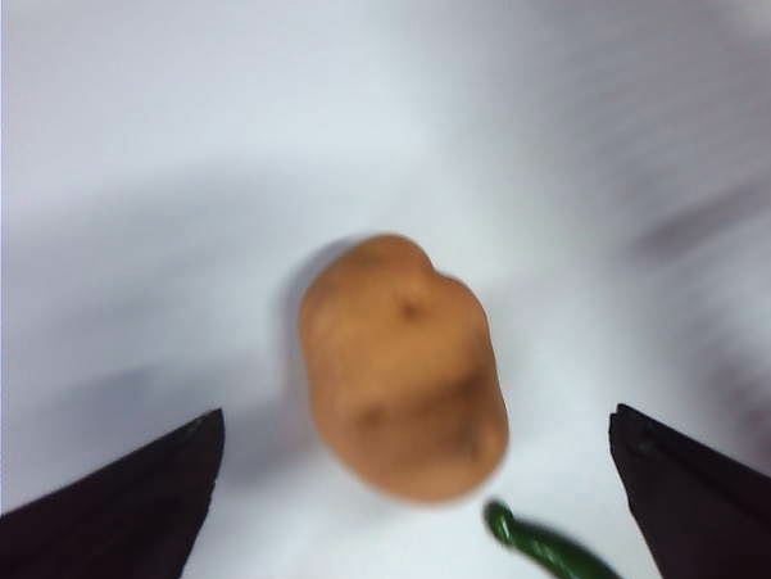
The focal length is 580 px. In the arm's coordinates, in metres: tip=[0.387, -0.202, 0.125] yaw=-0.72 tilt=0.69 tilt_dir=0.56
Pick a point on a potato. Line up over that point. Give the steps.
Potato: pixel (402, 366)
Going straight down, the gripper lands at: (385, 442)
Error right in the picture ~ 0.004 m
Error up in the picture ~ 0.022 m
Picture right, in the arm's axes = (cos(yaw), sin(yaw)) = (cos(-0.72), sin(-0.72)) = (0.752, -0.659)
Picture up, in the arm's axes = (-sin(yaw), cos(yaw)) = (0.659, 0.752)
Move = error right * picture right + error up * picture up = 0.004 * (0.752, -0.659) + 0.022 * (0.659, 0.752) = (0.018, 0.014) m
New position = tip + move = (0.387, -0.202) + (0.018, 0.014) = (0.405, -0.188) m
Distance to move = sqrt(0.018**2 + 0.014**2) = 0.023 m
Lined up to begin with (within 0.02 m)? 0.023 >= 0.02, so no
